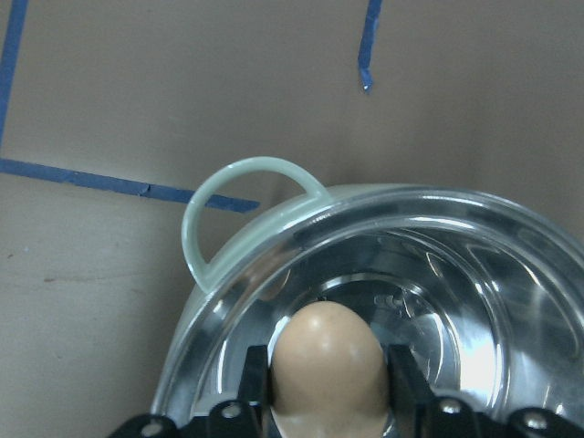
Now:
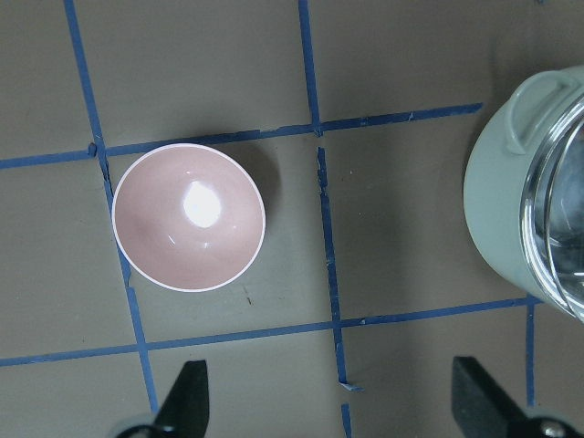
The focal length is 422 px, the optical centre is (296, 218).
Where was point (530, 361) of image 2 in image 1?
out of view
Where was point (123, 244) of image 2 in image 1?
out of view
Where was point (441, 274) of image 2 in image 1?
out of view
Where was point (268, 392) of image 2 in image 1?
out of view
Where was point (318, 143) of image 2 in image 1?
out of view
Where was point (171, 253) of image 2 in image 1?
out of view
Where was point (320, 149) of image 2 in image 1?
out of view
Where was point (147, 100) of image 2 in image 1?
out of view
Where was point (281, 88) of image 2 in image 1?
out of view
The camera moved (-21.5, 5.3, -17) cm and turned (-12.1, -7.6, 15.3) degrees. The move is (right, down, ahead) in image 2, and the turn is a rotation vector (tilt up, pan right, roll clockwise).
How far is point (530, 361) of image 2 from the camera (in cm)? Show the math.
In image 1: out of view, so can't triangulate
Estimated depth ~ 53.0 cm
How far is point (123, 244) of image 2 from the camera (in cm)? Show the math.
In image 1: out of view, so can't triangulate
Estimated depth ~ 41.3 cm
